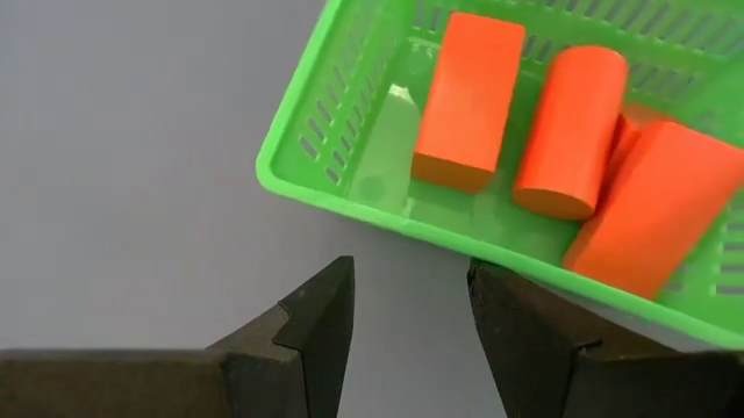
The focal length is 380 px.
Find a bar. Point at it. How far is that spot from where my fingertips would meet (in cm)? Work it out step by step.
Where the fingertips would meet: pixel (409, 278), depth ≈ 11.0 cm
Bar: pixel (472, 99), depth ≈ 13.5 cm
Ahead = object depth - fingertip depth = 13.5 - 11.0 = 2.5 cm
Right of the fingertips ≈ 2.5 cm
Down from the fingertips ≈ -6.0 cm
Total distance = sqrt(ahead^2 + right^2 + down^2) = sqrt(2.5^2 + 2.5^2 + (-6.0)^2) = 7.0 cm
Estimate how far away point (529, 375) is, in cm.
7.1
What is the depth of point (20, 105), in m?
0.206
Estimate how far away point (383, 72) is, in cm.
16.5
